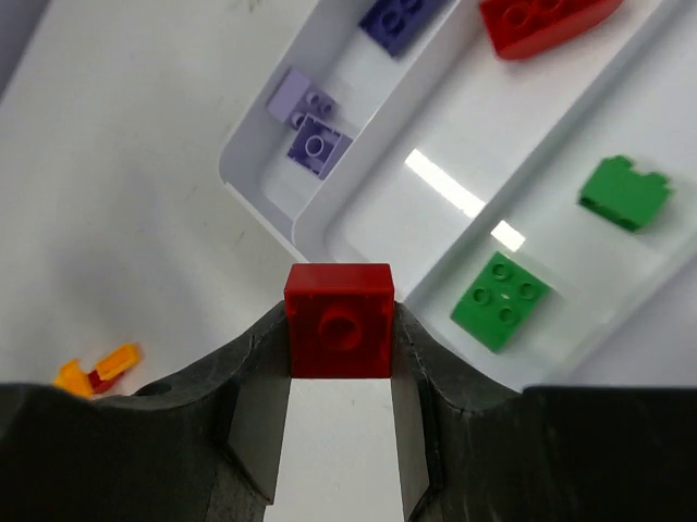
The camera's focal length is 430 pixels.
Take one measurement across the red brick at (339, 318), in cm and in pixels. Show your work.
True span ≈ 3.7 cm
Opposite edges: (339, 264), (339, 377)
Span in the image = 377 - 264 = 113 px
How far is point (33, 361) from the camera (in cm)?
43.7
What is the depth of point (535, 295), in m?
0.214
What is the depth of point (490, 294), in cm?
22.2
